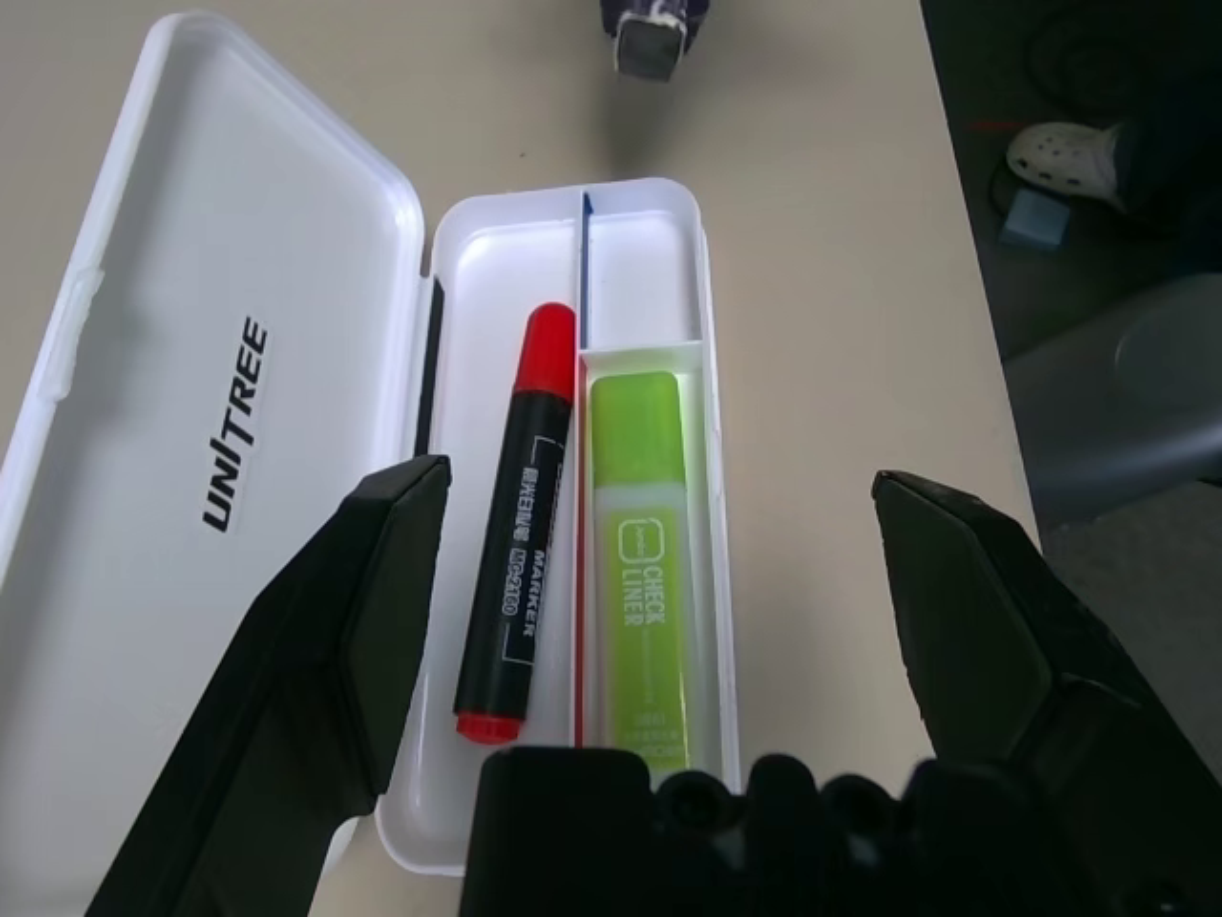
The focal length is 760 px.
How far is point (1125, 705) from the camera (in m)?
0.070
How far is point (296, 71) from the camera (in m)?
0.315
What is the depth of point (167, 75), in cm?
17.6
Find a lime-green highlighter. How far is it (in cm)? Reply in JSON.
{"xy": [646, 574], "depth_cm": 19.3}
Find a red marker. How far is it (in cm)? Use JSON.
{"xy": [514, 535], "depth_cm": 20.0}
